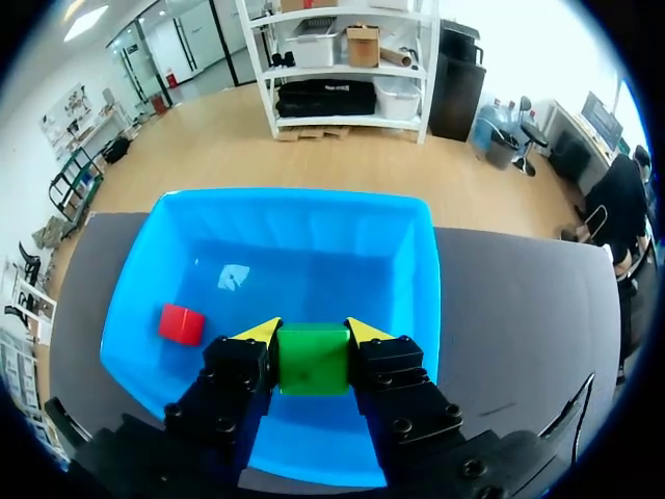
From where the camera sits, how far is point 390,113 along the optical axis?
1270 mm

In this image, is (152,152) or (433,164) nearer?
(433,164)

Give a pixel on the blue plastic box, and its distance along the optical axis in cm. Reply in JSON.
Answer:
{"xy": [296, 204], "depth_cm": 15.0}

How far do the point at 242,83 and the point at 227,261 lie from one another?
137.24 inches

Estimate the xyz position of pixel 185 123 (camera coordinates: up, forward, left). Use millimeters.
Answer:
(1514, 2106, 1719)

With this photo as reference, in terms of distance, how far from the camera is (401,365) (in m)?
0.068

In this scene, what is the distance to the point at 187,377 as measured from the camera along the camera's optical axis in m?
0.145

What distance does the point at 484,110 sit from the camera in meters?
1.108

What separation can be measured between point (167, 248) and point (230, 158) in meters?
1.585

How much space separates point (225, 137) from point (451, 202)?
73.08 inches

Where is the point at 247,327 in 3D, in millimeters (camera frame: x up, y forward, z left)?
(-72, 169, 61)

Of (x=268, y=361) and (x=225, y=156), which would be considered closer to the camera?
(x=268, y=361)

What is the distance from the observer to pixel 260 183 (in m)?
1.320

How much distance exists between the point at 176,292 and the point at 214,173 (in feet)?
4.992

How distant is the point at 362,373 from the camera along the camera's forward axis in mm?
71

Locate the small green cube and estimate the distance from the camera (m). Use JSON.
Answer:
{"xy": [313, 362], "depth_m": 0.087}

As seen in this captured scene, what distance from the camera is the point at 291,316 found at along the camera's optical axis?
0.563 feet

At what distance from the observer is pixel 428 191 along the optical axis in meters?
1.149

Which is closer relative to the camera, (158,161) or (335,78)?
(335,78)

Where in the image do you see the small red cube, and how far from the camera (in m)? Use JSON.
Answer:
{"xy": [182, 325], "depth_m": 0.142}
